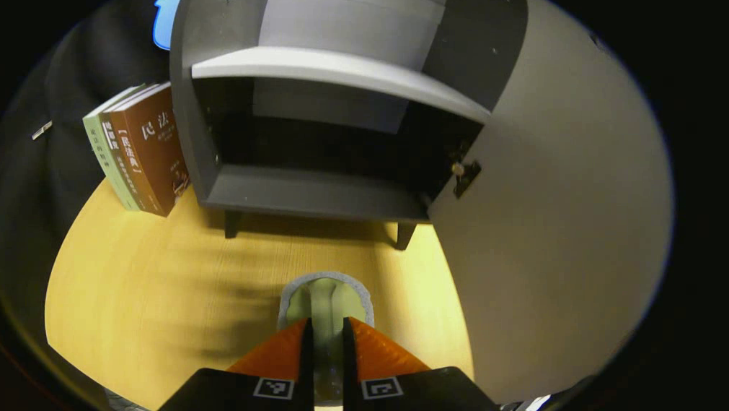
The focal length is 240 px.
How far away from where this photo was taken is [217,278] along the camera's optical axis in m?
0.287

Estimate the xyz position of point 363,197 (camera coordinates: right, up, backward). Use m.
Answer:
(-0.002, 0.013, -0.344)

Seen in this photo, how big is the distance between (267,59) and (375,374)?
0.283 m

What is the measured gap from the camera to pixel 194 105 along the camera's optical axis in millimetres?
173

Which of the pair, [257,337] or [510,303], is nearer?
[510,303]

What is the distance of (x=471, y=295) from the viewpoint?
0.244 metres

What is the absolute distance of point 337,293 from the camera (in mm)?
157

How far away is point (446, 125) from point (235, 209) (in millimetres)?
336

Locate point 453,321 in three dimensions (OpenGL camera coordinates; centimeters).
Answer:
(17.8, -24.0, -36.3)

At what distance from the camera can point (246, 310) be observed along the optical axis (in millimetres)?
270

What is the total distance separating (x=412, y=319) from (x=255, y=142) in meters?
0.446

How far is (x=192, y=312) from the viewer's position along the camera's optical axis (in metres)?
0.231

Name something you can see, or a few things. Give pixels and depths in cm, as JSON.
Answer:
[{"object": "bench", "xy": [156, 295], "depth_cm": 21.8}]

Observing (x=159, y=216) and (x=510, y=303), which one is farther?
(x=159, y=216)

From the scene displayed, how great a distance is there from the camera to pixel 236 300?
10.85 inches

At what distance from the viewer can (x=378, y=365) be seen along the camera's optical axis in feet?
0.246

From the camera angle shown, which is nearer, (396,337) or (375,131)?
(396,337)

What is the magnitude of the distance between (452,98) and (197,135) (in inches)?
11.49
